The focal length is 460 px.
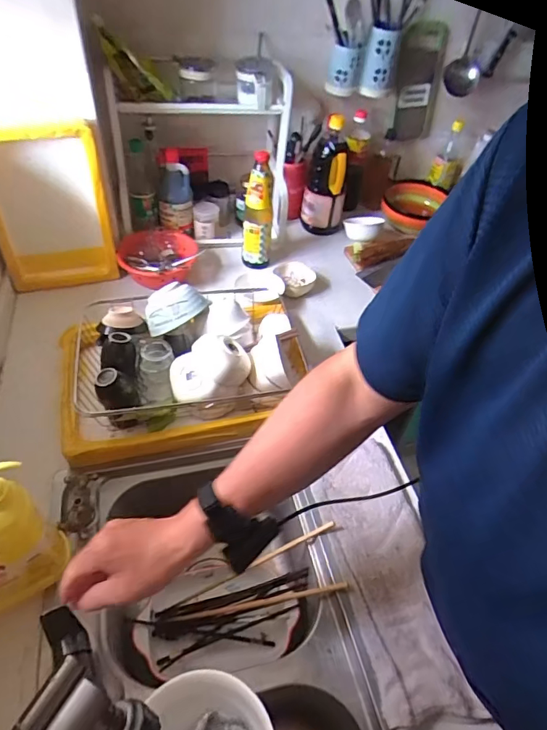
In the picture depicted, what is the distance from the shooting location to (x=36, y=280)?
3.517 ft

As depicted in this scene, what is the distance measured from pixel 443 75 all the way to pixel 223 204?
694mm

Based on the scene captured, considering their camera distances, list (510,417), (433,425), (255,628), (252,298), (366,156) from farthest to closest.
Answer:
1. (366,156)
2. (252,298)
3. (255,628)
4. (433,425)
5. (510,417)

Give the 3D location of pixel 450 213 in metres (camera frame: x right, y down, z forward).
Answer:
(0.117, -0.100, 0.307)

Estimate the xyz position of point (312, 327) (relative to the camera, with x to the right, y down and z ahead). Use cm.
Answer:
(8.9, -8.8, 107.3)

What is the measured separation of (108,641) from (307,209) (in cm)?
109.4

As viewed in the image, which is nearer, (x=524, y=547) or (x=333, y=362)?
(x=524, y=547)

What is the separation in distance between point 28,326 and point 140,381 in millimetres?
395

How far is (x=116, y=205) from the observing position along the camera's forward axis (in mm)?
1159

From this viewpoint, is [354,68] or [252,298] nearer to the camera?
[252,298]

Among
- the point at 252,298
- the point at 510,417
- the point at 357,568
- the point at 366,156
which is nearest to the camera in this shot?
the point at 510,417

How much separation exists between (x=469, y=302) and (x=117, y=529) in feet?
1.35

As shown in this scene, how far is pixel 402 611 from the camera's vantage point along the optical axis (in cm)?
64.2

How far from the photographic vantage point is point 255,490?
481 millimetres

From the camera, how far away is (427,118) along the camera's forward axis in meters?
1.34

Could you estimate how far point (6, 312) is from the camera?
0.99 meters

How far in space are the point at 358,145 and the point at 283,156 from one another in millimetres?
251

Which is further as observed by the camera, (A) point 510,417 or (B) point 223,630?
(B) point 223,630

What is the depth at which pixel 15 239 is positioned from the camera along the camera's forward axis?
3.421 feet

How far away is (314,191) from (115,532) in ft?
3.35

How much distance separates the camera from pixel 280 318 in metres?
0.90

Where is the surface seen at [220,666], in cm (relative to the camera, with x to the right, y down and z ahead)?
(-8.3, 47.1, 72.8)

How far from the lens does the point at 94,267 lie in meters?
1.11
